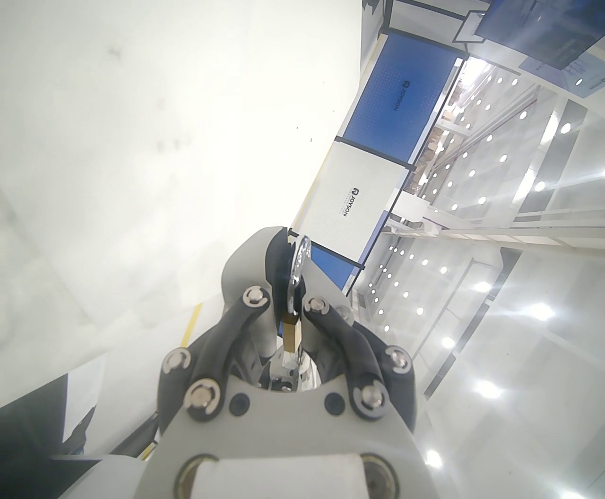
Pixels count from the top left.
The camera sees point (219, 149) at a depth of 0.240 m.
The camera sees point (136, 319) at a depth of 0.254 m.
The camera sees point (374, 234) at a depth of 3.203 m.
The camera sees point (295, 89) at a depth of 0.323 m.
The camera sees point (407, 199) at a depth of 5.725 m.
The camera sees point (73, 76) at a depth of 0.105 m.
